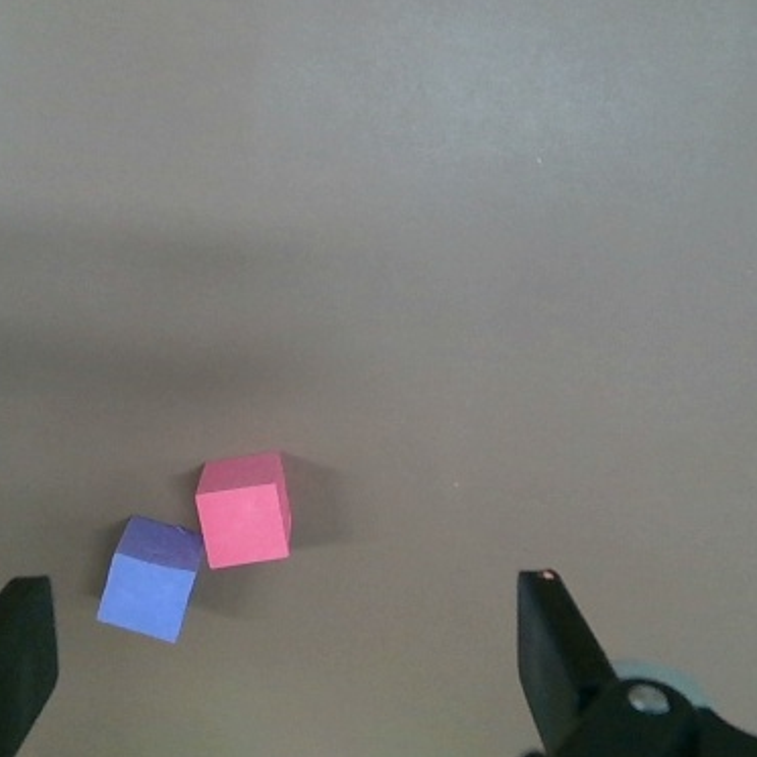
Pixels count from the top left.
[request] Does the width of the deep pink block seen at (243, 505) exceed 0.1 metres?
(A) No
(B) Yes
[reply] A
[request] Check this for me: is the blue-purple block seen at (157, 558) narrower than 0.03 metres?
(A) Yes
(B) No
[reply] B
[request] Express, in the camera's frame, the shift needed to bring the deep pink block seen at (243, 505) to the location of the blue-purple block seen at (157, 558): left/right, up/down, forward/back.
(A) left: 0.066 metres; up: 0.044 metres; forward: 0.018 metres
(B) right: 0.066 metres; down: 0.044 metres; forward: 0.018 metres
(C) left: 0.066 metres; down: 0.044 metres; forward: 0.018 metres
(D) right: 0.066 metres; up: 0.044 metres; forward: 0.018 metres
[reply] C
